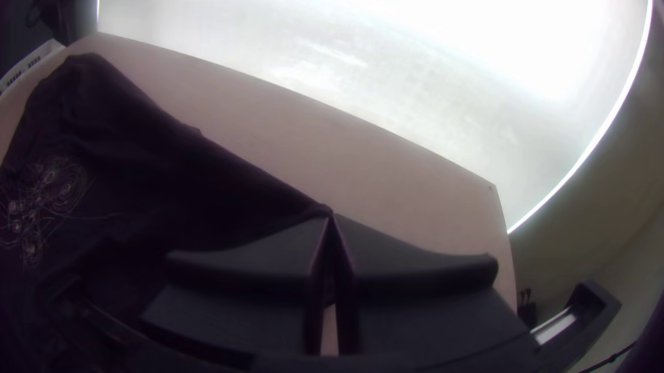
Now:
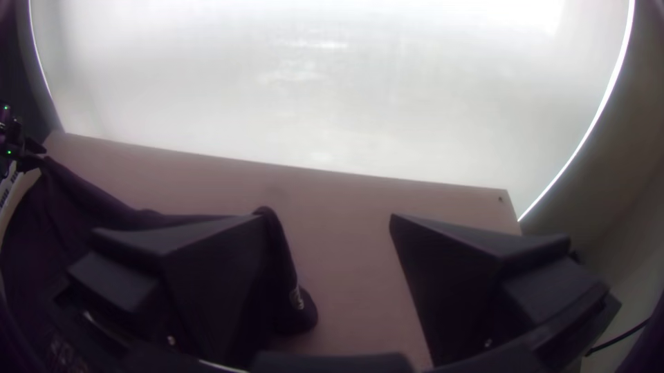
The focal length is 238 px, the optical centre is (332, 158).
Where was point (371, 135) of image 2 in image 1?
[402, 117]
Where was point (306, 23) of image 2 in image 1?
[387, 17]
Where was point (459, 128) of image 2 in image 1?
[469, 131]
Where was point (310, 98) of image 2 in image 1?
[368, 72]
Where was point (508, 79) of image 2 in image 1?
[514, 104]
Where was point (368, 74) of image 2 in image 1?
[417, 68]
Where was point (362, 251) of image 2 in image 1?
[396, 176]
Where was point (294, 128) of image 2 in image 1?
[345, 92]
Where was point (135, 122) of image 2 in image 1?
[192, 47]
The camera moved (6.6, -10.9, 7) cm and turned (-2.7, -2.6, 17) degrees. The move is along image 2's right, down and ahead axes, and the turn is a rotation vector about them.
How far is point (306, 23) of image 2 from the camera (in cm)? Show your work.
In image 1: (387, 17)
Lens distortion: too large to triangulate
Estimated depth ≈ 26.8 cm
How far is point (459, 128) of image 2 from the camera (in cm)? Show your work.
In image 1: (469, 131)
Lens distortion: too large to triangulate
Estimated depth ≈ 34.5 cm
